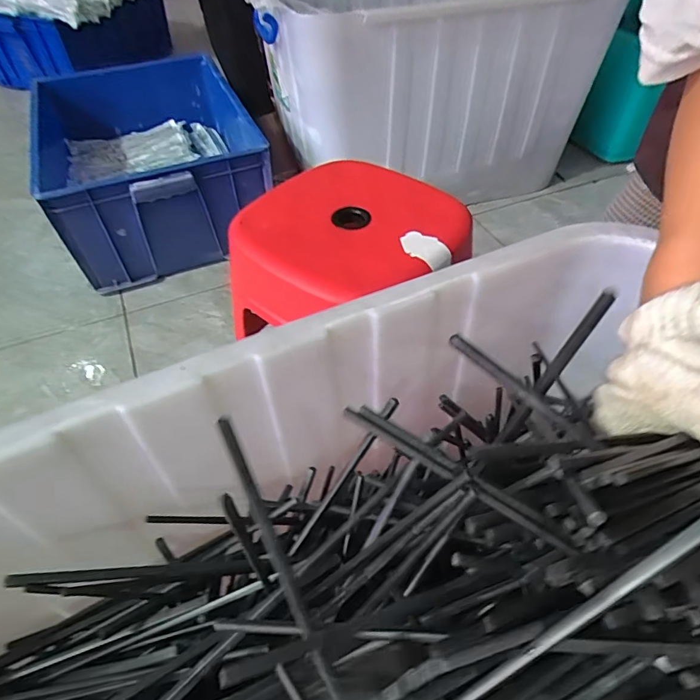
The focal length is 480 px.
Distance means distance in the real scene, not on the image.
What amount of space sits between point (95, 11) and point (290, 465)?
5.216 feet

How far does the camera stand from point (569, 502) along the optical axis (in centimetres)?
19.5

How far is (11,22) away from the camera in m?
1.37

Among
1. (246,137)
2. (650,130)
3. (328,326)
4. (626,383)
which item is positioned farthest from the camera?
(246,137)

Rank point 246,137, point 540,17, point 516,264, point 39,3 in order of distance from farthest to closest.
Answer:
point 39,3, point 246,137, point 540,17, point 516,264

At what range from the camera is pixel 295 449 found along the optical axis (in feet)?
1.25

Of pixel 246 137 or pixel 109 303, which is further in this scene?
pixel 246 137

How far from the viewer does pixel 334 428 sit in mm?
382

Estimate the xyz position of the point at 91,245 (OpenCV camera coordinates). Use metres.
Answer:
(-0.474, -0.193, 0.878)

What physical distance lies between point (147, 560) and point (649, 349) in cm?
37.5

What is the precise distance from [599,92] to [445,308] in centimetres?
109.1

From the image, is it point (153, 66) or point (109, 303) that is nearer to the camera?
point (109, 303)

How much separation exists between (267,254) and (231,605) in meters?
0.35

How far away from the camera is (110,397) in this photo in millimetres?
278

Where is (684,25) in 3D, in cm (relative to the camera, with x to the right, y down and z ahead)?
(17.4, -17.0, 24.9)

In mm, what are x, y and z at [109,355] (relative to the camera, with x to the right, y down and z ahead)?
(-430, 10, 856)

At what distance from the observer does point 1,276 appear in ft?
3.15

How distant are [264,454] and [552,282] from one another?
264 mm

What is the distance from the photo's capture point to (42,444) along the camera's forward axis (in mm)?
262

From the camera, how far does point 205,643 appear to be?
11.06 inches

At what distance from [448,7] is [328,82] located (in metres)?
0.23

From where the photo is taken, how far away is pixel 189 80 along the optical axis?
3.792ft

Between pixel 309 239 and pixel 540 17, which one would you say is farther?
pixel 540 17
